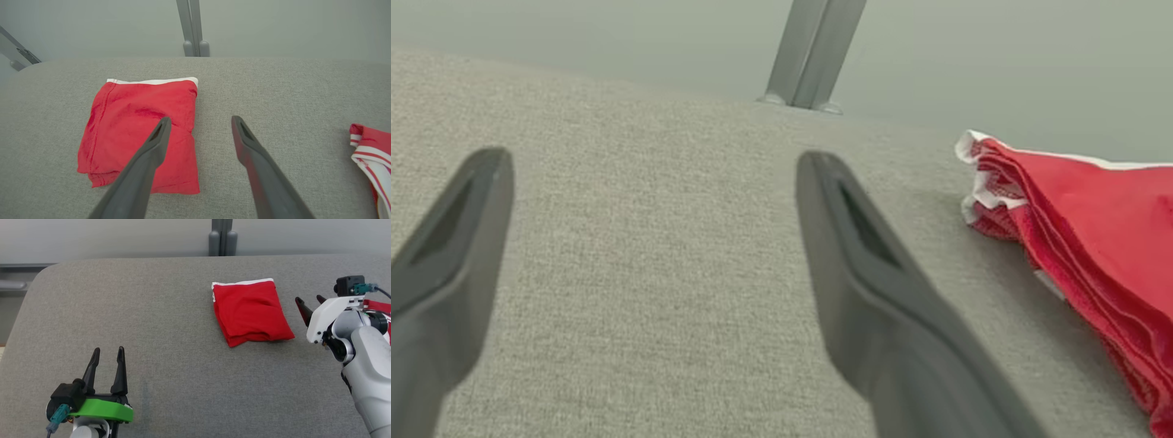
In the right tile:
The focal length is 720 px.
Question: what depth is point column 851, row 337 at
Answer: 8.8 centimetres

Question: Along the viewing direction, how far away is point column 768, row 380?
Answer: 26.9 centimetres

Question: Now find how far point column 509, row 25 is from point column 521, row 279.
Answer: 52.0 centimetres

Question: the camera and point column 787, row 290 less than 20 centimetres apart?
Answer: No

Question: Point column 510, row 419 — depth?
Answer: 22.2 centimetres

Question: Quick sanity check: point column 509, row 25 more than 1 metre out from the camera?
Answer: No

